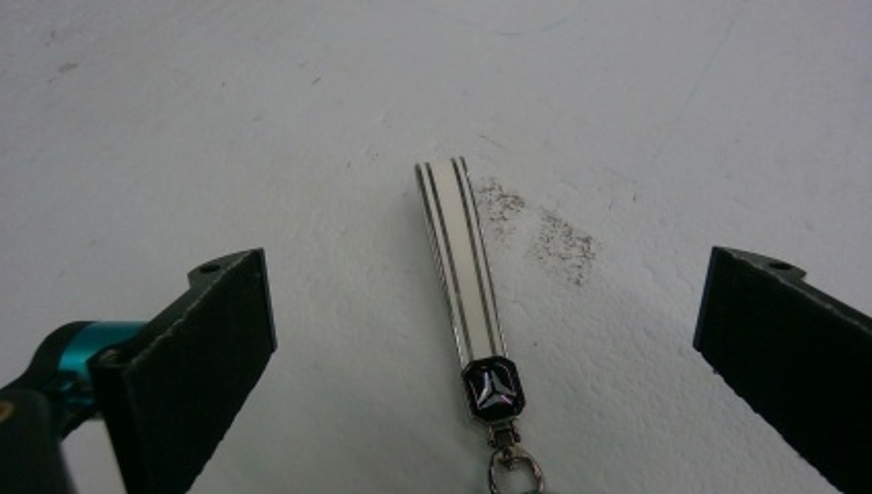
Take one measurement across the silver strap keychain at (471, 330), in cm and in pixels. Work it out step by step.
Actual size ≈ 1.3 cm
Opposite edges: (456, 334), (498, 324)
Size in pixels = √((498 − 456)² + (334 − 324)²) = 43 px
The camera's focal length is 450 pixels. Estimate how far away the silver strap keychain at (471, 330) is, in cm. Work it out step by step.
Distance from the camera = focal length × actual size / size in pixels = 450 × 1.3 / 43 = 13.6 cm
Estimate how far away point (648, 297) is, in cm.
14.7
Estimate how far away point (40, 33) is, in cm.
23.2
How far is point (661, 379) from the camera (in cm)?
13.3
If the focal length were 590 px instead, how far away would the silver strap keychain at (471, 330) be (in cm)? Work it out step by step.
Distance from the camera = focal length × actual size / size in pixels = 590 × 1.3 / 43 = 17.8 cm
